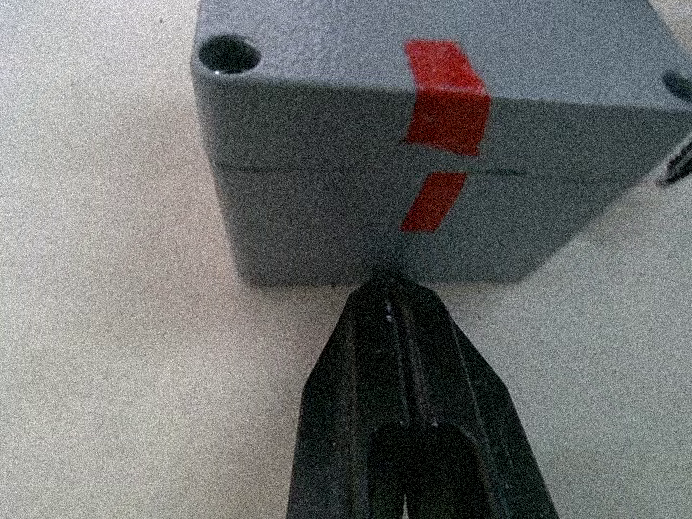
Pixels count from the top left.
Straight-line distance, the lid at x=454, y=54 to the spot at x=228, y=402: 75 mm.
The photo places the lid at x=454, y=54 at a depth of 60 mm.
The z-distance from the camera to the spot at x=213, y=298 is 98 mm.
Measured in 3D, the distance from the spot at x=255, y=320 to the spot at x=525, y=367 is 62 mm.
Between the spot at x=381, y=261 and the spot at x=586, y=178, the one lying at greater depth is the spot at x=381, y=261.
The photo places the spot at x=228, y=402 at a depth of 86 mm.
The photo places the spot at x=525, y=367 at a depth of 97 mm.
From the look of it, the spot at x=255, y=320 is 96 mm from the camera.
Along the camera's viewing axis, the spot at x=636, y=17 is 75 mm out.
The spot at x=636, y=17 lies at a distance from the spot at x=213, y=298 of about 100 mm.
